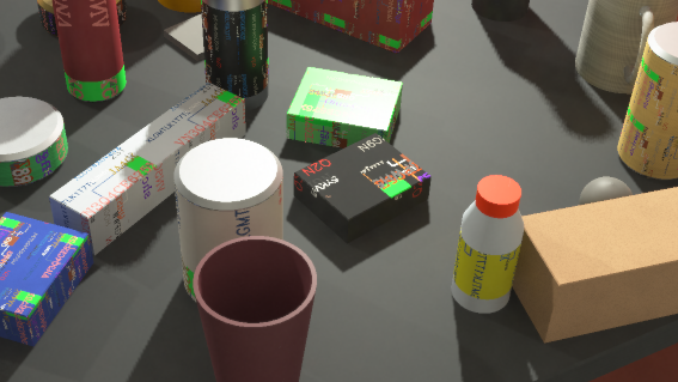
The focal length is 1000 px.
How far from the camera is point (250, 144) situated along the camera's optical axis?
0.70m

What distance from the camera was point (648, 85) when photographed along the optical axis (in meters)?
0.81

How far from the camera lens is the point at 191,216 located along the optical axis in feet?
2.20

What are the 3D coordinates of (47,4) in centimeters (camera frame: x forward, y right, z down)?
(96.8, -28.2, -18.0)

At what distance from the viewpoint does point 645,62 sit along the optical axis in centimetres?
80.9

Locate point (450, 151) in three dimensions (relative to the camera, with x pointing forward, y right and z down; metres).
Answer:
(0.877, 0.097, -0.035)

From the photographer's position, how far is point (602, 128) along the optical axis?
2.981 ft

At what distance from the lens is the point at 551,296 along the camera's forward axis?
69.4 centimetres

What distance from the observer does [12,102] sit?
0.85 metres

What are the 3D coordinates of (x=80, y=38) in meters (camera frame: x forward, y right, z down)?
(0.860, -0.222, -0.130)

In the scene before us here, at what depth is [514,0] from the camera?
3.352ft

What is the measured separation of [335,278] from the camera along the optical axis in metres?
0.76
